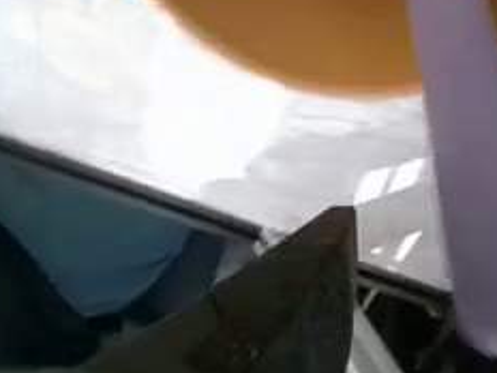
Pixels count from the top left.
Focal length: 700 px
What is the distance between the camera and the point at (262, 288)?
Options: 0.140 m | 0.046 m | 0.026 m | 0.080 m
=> 0.080 m
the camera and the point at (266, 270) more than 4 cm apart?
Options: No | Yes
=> Yes
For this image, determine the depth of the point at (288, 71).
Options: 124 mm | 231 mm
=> 124 mm
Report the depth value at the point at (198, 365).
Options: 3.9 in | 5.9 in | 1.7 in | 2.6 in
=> 2.6 in
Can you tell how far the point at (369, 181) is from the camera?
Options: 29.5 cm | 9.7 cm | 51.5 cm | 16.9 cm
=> 29.5 cm
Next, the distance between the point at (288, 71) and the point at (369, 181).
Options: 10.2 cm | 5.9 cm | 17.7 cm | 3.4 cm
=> 17.7 cm
